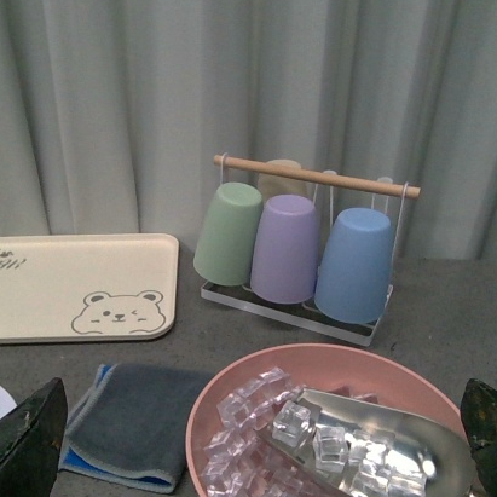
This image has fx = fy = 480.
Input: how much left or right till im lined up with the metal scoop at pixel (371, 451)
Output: Right: 10.1 cm.
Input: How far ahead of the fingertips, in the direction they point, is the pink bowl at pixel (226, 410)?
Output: 20.3 cm.
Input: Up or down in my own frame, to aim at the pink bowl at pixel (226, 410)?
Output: Down.
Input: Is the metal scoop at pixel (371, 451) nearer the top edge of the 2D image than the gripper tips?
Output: No.
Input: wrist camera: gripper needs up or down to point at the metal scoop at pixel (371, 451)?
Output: Down.
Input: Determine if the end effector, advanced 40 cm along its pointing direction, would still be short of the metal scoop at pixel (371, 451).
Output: No.
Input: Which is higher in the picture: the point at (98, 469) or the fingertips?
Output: The fingertips.
